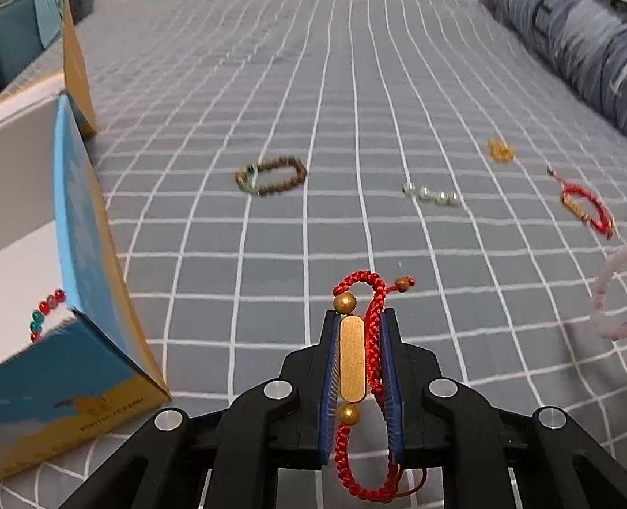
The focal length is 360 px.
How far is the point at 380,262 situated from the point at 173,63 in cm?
60.2

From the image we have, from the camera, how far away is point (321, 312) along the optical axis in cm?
23.8

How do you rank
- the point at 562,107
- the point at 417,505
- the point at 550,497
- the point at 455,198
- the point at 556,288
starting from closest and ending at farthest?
the point at 550,497, the point at 417,505, the point at 556,288, the point at 455,198, the point at 562,107

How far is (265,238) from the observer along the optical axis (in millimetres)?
279

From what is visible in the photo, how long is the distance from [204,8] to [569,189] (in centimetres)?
99.8

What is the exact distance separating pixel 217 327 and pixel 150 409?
0.073m

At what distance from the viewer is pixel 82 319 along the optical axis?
0.116 meters

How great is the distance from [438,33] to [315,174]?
690mm

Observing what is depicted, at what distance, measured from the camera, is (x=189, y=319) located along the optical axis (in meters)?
0.234

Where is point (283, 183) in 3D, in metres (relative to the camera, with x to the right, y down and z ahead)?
(-0.028, -0.064, 0.318)

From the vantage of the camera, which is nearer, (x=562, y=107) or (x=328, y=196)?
(x=328, y=196)

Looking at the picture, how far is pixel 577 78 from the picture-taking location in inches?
21.71

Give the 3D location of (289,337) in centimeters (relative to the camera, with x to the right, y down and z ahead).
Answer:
(-1.6, 5.4, 22.6)

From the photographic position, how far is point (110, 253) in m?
0.244

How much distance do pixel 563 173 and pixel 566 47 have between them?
1.585ft

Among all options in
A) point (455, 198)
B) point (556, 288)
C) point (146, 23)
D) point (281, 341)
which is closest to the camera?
point (281, 341)

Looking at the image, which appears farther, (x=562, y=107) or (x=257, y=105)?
(x=562, y=107)

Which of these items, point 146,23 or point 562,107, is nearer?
point 562,107

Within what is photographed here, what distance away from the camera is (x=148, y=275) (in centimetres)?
25.7

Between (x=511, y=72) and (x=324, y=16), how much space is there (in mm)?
486

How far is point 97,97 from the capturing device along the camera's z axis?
50.7 cm

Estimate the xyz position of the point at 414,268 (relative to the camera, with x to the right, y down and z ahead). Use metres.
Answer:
(0.076, 0.011, 0.261)

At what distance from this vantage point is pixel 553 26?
0.558m
